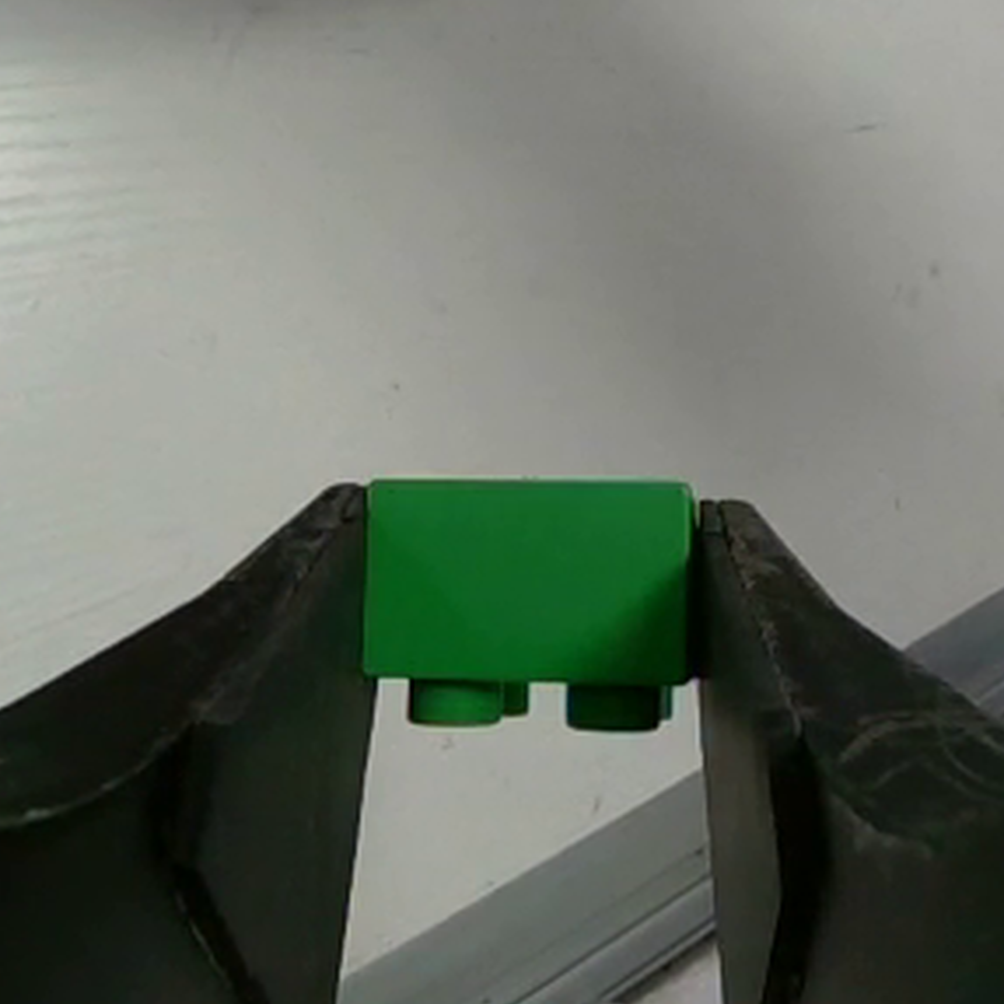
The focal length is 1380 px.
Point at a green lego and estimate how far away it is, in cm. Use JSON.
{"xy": [512, 585], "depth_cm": 13.4}
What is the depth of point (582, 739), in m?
0.338
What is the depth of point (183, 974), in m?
0.078
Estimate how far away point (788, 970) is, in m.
0.079
